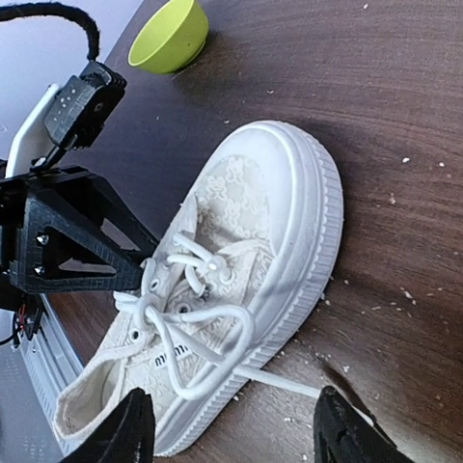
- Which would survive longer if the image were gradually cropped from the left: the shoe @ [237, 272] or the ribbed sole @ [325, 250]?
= the ribbed sole
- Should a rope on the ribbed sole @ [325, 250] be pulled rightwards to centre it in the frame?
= no
